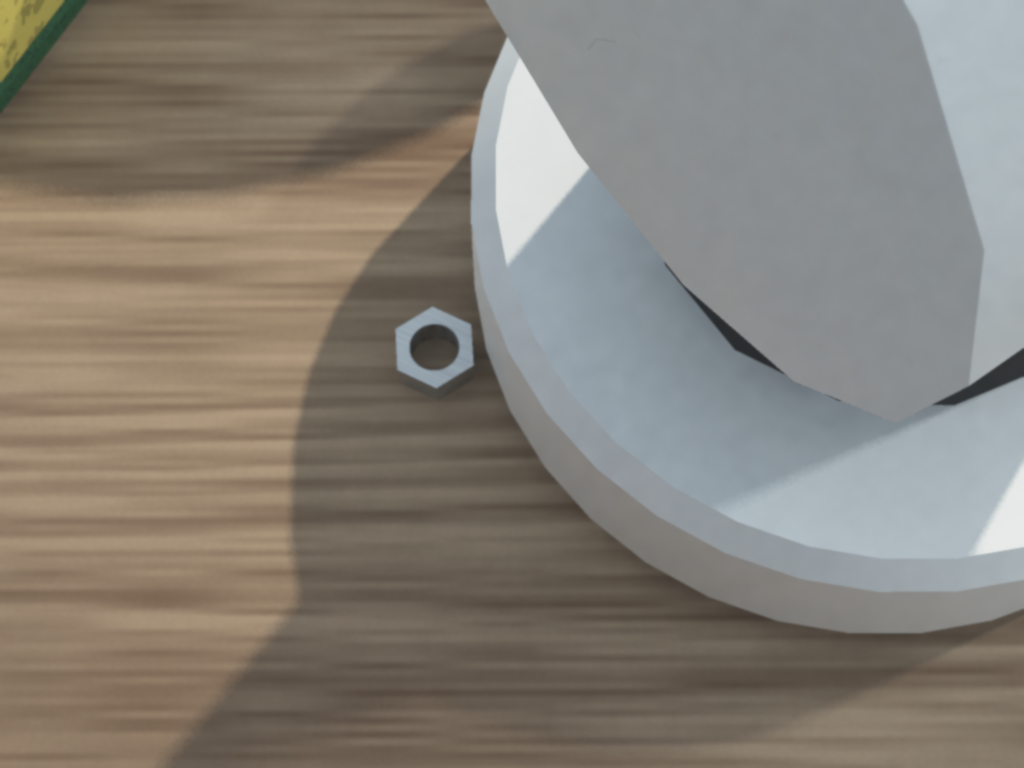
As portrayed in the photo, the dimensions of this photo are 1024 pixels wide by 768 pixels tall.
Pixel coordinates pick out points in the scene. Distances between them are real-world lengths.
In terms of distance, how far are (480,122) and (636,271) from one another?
3.7 centimetres

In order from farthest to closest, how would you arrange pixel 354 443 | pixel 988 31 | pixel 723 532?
pixel 354 443 → pixel 723 532 → pixel 988 31

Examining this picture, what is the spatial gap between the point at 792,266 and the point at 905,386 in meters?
0.019

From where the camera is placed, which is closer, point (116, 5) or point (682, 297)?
point (682, 297)

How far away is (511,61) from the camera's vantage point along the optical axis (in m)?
0.320

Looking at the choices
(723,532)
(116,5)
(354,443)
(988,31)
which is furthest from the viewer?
(116,5)

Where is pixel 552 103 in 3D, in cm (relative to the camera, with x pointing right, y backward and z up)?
(0.5, -25.1, 3.6)

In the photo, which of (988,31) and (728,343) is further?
(728,343)

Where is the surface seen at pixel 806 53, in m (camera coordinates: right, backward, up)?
(0.027, -0.177, 0.030)

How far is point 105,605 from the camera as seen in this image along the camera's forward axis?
0.323 metres

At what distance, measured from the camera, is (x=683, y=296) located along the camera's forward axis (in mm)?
304

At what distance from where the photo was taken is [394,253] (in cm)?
34.5

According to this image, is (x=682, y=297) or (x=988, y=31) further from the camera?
(x=682, y=297)

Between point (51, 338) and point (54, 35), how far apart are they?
58 millimetres

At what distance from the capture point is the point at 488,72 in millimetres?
357

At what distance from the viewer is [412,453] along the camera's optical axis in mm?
332

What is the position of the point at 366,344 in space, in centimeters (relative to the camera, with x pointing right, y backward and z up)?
(-2.5, -33.9, 0.7)

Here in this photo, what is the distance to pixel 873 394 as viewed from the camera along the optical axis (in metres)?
0.211

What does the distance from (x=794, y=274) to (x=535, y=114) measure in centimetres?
11.1

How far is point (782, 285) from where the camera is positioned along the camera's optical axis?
0.710ft

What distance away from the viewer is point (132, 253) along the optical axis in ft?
1.132

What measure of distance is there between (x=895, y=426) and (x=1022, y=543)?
0.083 ft

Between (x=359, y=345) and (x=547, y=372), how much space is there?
50 mm
